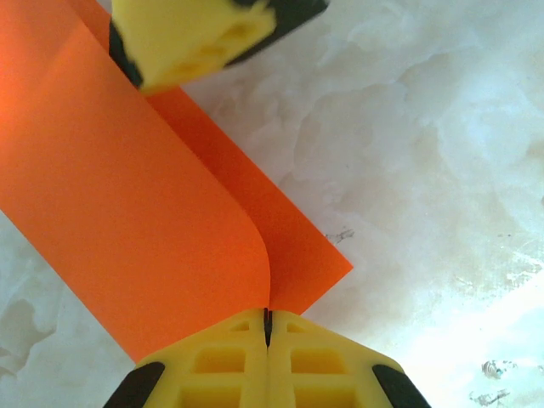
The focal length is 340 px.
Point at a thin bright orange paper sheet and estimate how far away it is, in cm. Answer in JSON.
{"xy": [157, 221], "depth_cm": 13.1}
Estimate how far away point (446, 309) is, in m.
0.12
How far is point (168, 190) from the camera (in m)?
0.13
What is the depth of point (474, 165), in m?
0.12
